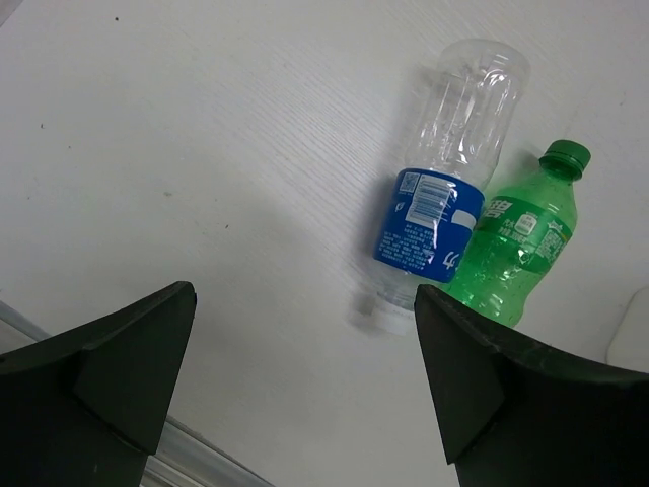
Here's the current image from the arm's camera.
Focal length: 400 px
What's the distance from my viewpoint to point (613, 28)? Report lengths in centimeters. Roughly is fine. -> 33
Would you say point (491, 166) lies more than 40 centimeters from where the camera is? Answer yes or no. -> No
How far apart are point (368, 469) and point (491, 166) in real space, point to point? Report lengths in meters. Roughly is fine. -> 0.26
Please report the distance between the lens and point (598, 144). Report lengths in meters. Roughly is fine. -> 0.34
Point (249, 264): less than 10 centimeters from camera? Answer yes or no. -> No
